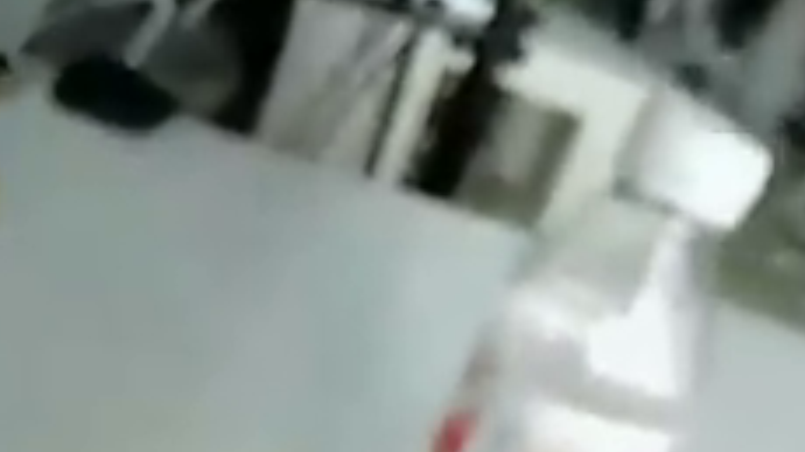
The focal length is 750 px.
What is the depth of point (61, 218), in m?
0.355
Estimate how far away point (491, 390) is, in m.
0.176
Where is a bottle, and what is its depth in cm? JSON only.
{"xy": [558, 429], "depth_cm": 16.6}
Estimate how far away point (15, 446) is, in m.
0.222
